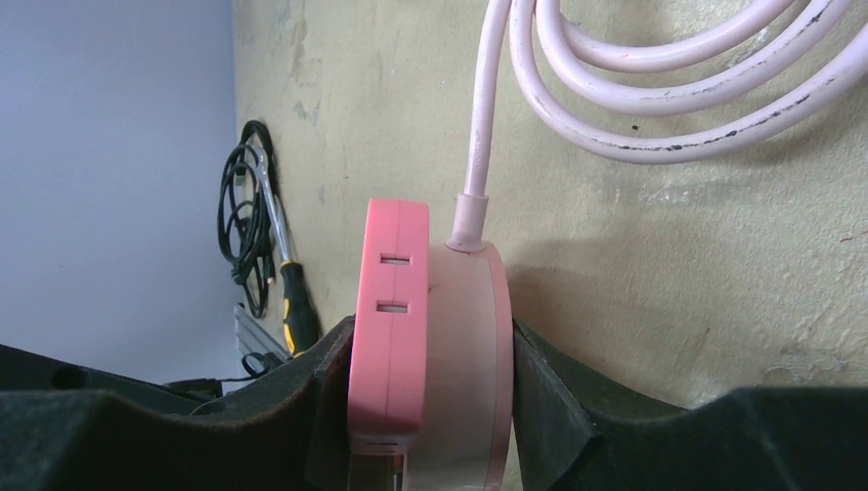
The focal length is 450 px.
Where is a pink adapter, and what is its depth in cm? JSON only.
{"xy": [390, 338], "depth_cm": 9.8}
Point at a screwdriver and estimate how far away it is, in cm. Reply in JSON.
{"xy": [299, 314], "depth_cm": 40.6}
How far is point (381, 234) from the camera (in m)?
0.111
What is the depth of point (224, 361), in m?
0.709
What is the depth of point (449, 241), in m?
0.137
